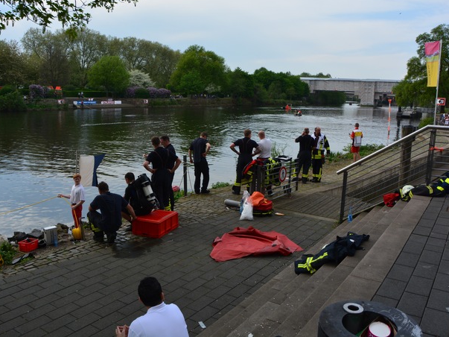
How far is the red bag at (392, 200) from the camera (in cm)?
773.0
